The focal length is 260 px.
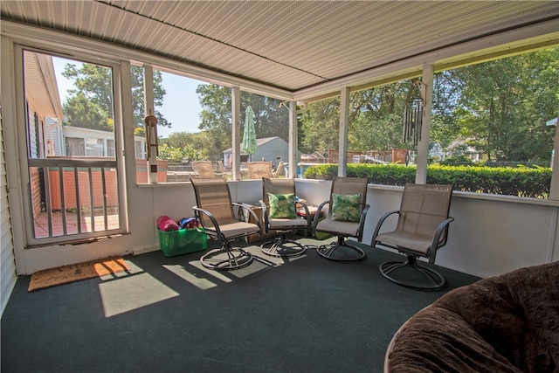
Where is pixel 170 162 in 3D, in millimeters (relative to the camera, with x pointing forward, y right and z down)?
(4020, -1651, -358)

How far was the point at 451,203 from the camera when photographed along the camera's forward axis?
3.21 m

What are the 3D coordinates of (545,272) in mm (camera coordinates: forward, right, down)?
(1021, 1025, 333)

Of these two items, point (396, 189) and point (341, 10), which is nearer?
point (341, 10)

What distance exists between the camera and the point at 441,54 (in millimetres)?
3189

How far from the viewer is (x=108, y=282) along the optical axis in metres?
2.71

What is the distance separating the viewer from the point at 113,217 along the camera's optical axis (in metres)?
3.53

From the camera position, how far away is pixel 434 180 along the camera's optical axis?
141 inches

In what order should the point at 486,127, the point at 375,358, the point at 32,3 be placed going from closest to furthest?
the point at 375,358, the point at 32,3, the point at 486,127

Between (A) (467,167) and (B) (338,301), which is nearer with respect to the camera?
(B) (338,301)

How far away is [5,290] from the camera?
2342 mm

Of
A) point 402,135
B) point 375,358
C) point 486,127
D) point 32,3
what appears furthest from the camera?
point 402,135

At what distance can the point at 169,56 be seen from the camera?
3.55 meters

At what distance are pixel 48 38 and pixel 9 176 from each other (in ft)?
4.91

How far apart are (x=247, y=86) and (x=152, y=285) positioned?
336 cm

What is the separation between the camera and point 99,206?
11.4 ft

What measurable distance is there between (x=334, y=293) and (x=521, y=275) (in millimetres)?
1721

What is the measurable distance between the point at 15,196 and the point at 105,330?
194cm

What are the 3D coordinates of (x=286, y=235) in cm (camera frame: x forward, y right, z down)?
(452, 13, 84)

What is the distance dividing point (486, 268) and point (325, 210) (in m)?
2.25

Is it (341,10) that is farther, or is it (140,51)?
(140,51)

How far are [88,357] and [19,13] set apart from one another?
310 cm

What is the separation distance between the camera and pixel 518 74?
298cm
